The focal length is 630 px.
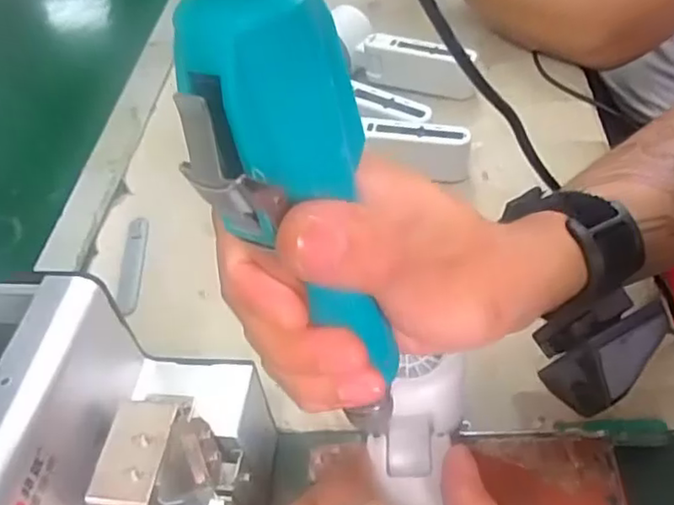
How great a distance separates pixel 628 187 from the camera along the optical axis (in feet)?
0.94

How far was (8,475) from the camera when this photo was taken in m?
0.21

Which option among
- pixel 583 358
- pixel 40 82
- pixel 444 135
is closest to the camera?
pixel 583 358

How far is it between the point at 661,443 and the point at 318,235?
257mm

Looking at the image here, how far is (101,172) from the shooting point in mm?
547

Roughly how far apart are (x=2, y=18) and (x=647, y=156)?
5.018 feet

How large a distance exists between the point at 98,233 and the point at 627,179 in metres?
0.37

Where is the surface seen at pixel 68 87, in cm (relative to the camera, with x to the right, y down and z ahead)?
(-73.4, -45.3, 171.6)

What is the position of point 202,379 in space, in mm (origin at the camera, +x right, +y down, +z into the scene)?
(-65, 61, 303)

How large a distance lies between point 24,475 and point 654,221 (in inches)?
10.77

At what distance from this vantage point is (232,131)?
148 millimetres

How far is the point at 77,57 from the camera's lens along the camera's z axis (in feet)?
5.44

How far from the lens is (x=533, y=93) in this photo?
21.88 inches

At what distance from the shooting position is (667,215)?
0.930 feet

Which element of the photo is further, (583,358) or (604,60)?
(604,60)

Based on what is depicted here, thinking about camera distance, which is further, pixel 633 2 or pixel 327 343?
pixel 633 2

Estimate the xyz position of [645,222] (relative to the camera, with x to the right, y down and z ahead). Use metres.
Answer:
(0.136, -0.013, 0.277)

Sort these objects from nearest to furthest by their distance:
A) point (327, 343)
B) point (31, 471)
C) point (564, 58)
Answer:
1. point (327, 343)
2. point (31, 471)
3. point (564, 58)

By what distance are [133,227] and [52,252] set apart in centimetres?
6.1

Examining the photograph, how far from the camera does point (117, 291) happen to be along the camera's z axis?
44.9 cm

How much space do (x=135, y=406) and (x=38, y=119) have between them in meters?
1.72

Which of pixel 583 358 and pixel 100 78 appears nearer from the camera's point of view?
pixel 583 358

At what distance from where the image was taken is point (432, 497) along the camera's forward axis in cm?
26.7
